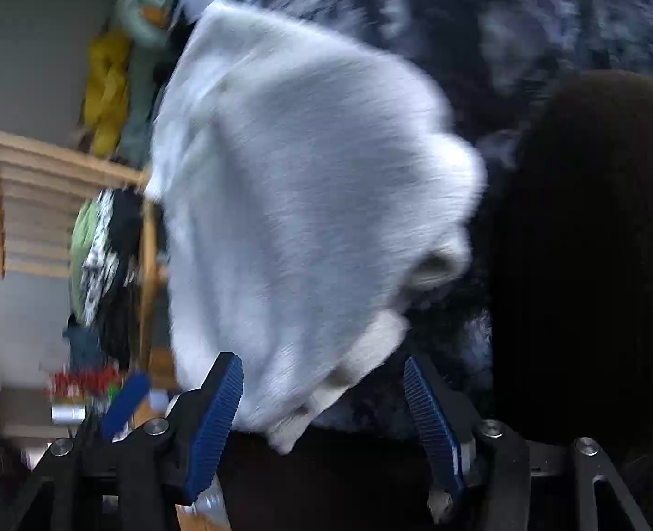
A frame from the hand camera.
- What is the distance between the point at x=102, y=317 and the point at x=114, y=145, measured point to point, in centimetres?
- ~87.9 centimeters
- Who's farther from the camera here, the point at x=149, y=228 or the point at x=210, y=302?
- the point at x=149, y=228
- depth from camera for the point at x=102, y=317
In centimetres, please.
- ~53.6 centimeters
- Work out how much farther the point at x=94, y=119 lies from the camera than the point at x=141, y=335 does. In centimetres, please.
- ~54.6 centimeters
